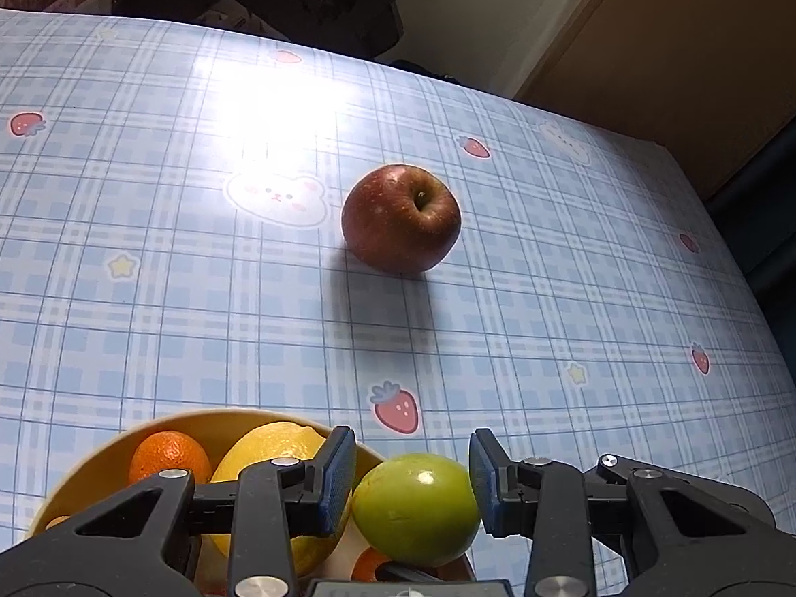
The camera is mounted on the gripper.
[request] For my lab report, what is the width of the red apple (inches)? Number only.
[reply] 2.4
